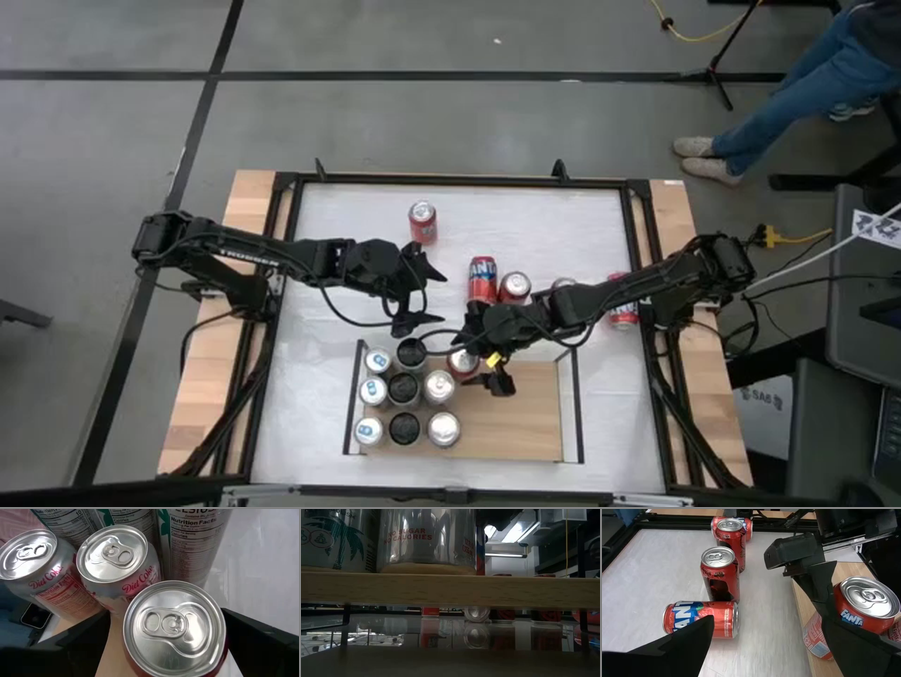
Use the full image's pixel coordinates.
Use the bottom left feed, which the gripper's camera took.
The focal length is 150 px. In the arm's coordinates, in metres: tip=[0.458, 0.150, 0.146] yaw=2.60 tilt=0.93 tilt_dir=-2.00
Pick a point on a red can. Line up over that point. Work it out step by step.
Red can: pixel (175, 631)
Going straight down, the gripper lands at: (163, 618)
Error right in the image ≈ 0.007 m
Error up in the image ≈ -0.016 m
Image right, in the arm's axes = (cos(yaw), sin(yaw)) = (cos(2.60), sin(2.60)) = (-0.857, 0.516)
Image up, in the arm's axes = (-sin(yaw), cos(yaw)) = (-0.516, -0.857)
Move = error right × image right + error up × image up = 0.007 × (-0.857, 0.516) + (-0.016) × (-0.516, -0.857) = (0.002, 0.017) m
Goal = tip + move = (0.458, 0.150) + (0.002, 0.017) = (0.460, 0.167) m
Distance to move = √(0.002² + 0.017²) = 0.017 m
Lined up before the move (within 0.02 m)? 0.017 < 0.02, so yes
